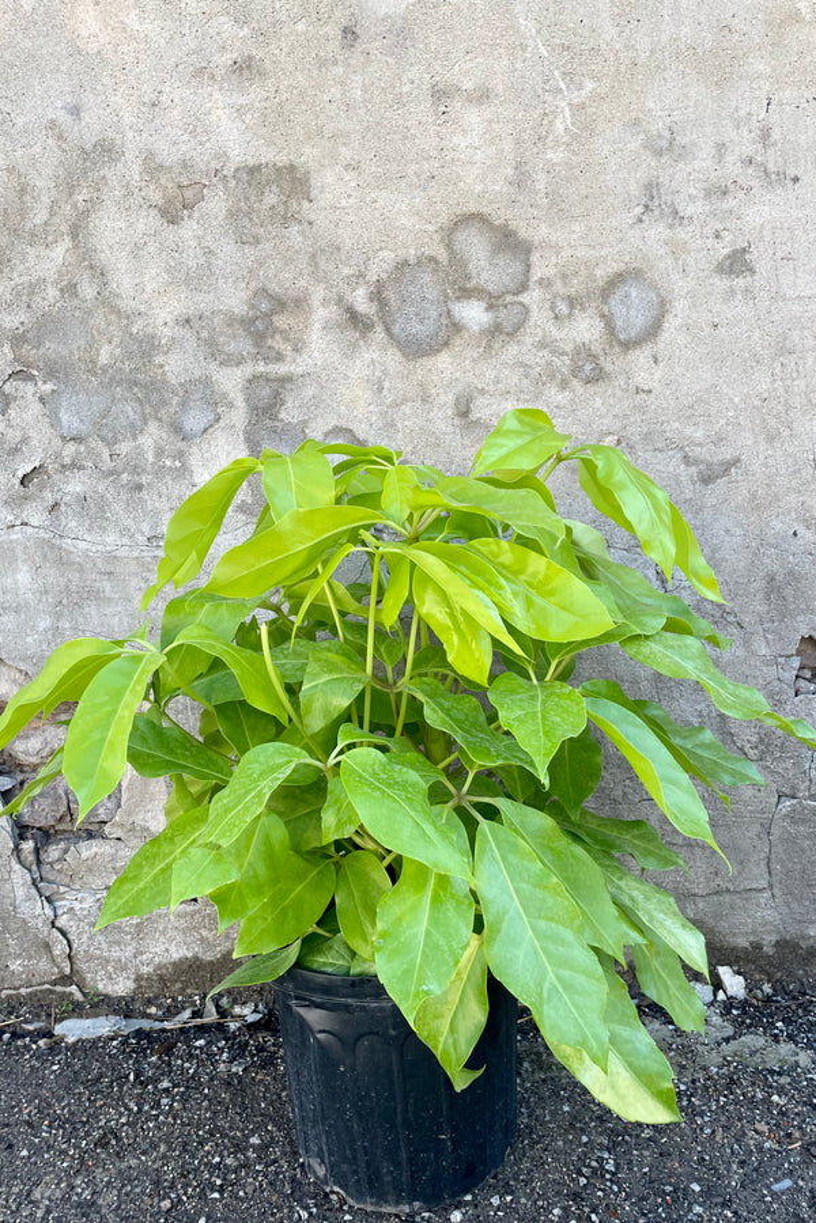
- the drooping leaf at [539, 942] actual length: 0.25 m
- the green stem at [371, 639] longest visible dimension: 0.19 m
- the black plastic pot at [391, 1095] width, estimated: 0.30 m
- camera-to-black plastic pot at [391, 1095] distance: 1.37 m
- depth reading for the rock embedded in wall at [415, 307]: 1.73 m
